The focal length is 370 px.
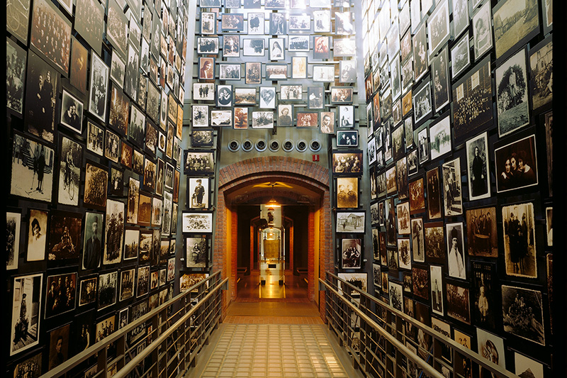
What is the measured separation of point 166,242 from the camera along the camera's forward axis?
632cm

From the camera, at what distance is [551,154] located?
99.1 inches

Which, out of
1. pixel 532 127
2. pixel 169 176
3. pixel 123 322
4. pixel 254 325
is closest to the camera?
pixel 532 127

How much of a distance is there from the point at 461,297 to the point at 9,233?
149 inches

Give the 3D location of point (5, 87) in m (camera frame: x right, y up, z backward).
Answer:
(-0.47, 0.17, -0.63)

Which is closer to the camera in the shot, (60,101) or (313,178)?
(60,101)

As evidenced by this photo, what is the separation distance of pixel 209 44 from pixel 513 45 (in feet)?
21.0

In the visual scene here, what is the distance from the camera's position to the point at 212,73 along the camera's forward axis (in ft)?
25.9

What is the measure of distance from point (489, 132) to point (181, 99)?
5306 mm

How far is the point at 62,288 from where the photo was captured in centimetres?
299

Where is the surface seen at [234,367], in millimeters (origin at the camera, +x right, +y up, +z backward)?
(-653, -2360, -4973)

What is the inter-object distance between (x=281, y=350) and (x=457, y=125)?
13.4ft

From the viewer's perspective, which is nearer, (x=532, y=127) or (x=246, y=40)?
(x=532, y=127)

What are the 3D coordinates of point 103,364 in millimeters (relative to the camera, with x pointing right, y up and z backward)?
(-1129, -1105, -2355)

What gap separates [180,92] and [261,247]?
13823 millimetres

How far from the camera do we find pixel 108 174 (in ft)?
12.6

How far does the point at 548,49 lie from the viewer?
2.46 meters

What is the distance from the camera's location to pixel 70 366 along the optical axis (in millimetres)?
1933

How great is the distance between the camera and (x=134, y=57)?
444 cm

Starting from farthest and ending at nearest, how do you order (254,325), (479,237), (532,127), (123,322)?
(254,325) → (123,322) → (479,237) → (532,127)

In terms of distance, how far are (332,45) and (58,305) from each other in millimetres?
7103

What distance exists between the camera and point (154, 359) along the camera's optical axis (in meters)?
3.37
